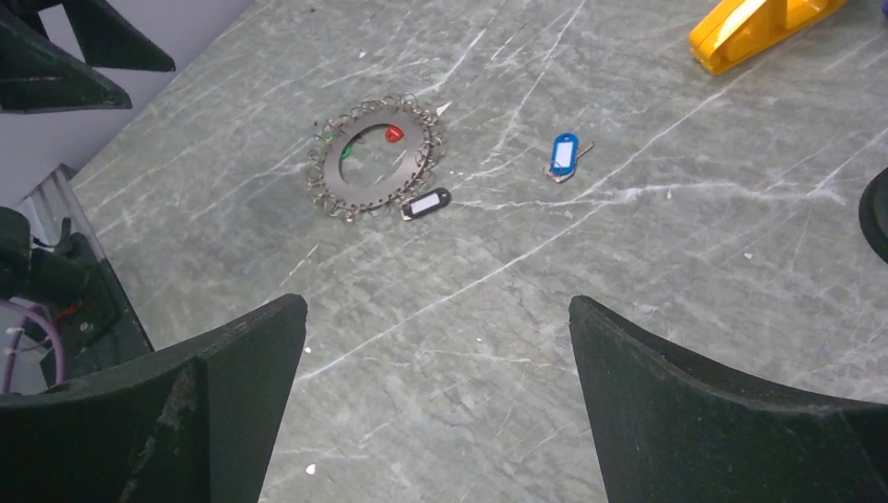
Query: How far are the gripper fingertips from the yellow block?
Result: Around 401 mm, I'd say.
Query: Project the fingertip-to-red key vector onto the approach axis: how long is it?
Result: About 356 mm.
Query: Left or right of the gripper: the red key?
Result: Left!
